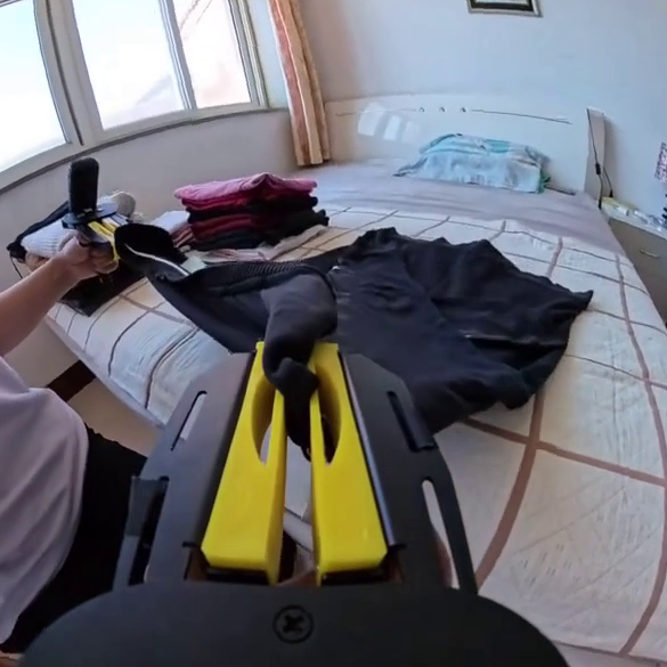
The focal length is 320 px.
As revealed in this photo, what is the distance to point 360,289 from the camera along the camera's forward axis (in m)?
0.588

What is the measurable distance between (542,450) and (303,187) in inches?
34.56

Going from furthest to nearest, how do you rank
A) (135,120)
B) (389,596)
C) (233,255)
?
(135,120), (233,255), (389,596)

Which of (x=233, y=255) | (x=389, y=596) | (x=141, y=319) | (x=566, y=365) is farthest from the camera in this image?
(x=233, y=255)

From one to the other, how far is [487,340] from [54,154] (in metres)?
2.033

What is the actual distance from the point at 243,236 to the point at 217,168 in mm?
1417

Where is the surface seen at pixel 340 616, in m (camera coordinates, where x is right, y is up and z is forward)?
(0.002, -0.046, 0.039)

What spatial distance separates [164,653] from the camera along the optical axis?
0.029m

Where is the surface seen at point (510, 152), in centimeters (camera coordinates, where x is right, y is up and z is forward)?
(108.4, 113.4, 166.0)

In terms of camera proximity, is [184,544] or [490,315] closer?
[184,544]

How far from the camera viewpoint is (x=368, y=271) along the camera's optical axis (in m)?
0.656

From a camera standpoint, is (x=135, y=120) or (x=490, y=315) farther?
(x=135, y=120)

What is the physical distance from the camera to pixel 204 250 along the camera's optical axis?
0.938 meters

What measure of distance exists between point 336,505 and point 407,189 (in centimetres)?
165.6

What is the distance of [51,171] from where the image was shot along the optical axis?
1.084 metres

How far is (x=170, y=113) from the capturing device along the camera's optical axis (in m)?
1.655

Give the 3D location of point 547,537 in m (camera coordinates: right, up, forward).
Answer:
(0.210, -0.179, 0.222)

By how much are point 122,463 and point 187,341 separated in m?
0.250

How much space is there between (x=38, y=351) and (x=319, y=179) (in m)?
1.935

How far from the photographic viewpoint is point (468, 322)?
1.617ft

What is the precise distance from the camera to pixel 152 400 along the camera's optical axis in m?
0.515

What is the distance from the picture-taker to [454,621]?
0.038m
